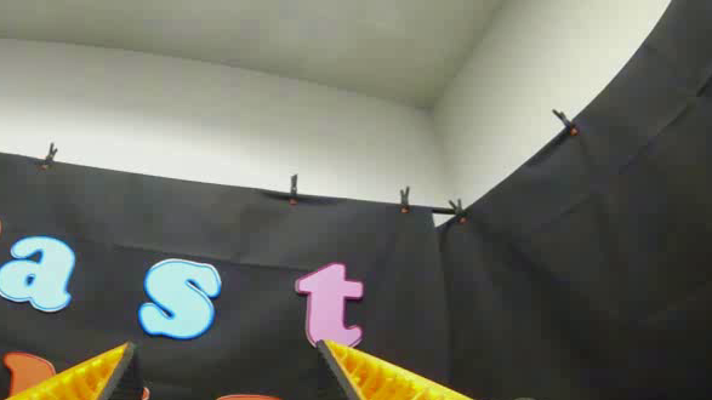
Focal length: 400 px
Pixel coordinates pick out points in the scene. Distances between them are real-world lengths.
How far apart, point to point, are the spot at pixel (43, 56) and the spot at pixel (388, 104)? Just about 2.11 m.
How far apart, point to point, are the spot at pixel (499, 70) and the spot at pixel (459, 207)? Just about 1.20 m.
How far apart, point to point, are the spot at pixel (101, 137) and the spot at pixel (277, 121)? Just about 0.89 m.
